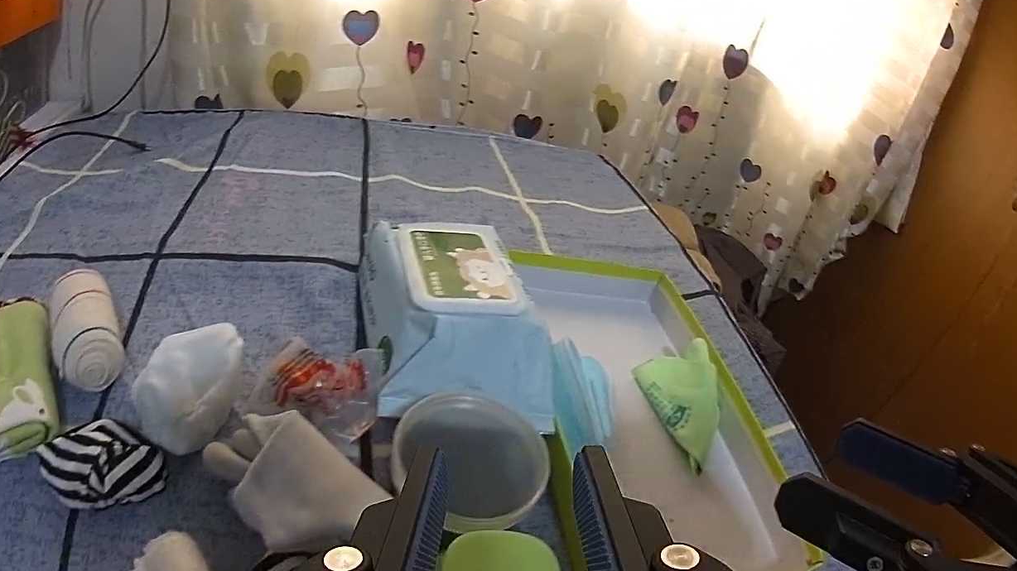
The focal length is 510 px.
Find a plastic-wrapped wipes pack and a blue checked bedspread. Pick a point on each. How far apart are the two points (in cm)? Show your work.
Plastic-wrapped wipes pack: at (451, 315), depth ≈ 26.1 cm
Blue checked bedspread: at (195, 224), depth ≈ 36.0 cm
Offset in the image plane ≈ 24.3 cm
Depth offset = 36.0 - 26.1 = 9.9 cm
Distance = √(offset in the image plane² + depth offset²) = √(24.3² + 9.9²) = 26.2 cm
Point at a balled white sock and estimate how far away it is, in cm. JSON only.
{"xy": [190, 386], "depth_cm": 21.1}
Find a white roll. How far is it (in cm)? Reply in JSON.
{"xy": [87, 328], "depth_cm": 21.1}
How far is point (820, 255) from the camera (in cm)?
90.8
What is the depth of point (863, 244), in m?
0.875
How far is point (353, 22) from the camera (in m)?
0.510
